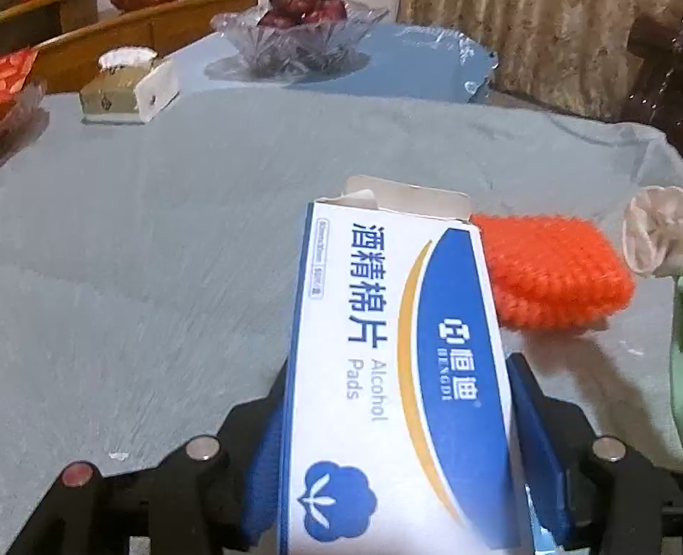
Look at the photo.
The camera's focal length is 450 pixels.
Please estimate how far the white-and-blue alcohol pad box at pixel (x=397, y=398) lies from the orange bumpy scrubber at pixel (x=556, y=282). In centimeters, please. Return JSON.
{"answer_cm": 15.1}
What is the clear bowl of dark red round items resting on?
The bowl is on a blue surface at the back.
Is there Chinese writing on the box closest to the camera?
Yes, the box has Chinese characters printed on it.
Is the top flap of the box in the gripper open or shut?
Open
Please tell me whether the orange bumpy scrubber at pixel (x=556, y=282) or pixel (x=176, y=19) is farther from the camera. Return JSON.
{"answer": "pixel (x=176, y=19)"}
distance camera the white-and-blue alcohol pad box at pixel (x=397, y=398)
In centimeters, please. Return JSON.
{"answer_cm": 9.9}
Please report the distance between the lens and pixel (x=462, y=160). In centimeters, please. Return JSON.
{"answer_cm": 36.8}
